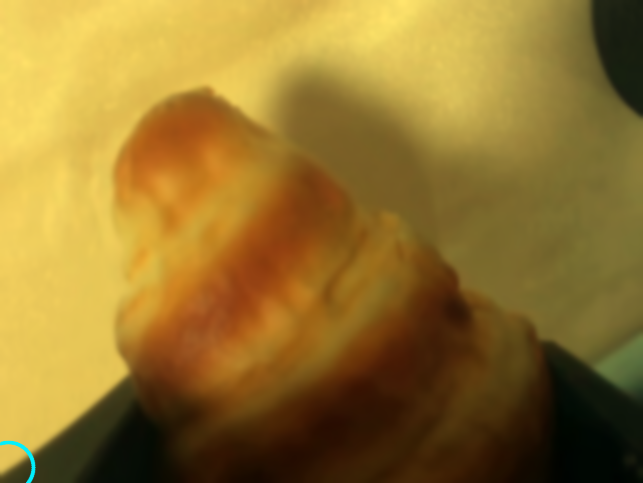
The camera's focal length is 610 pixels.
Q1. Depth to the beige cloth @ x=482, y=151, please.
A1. Approximately 0.167 m.

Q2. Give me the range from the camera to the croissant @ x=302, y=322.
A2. Approximately 0.086 m.

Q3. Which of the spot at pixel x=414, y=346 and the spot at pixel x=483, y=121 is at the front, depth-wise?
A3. The spot at pixel x=414, y=346.

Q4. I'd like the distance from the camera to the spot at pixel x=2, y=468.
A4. Approximately 0.182 m.

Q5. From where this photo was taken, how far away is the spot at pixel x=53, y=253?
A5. Approximately 0.160 m.

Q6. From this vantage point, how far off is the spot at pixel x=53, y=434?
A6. Approximately 0.180 m.

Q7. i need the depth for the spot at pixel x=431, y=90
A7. Approximately 0.158 m.

